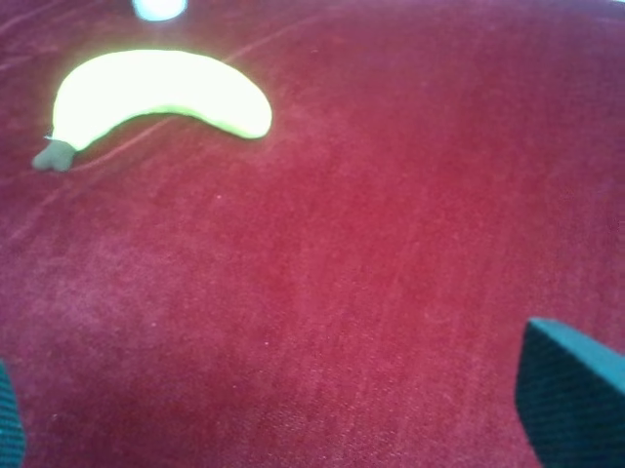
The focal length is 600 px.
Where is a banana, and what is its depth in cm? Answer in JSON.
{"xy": [157, 96], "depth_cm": 48.2}
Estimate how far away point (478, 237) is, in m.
0.419
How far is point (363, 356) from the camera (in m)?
0.374
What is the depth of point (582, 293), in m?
0.390
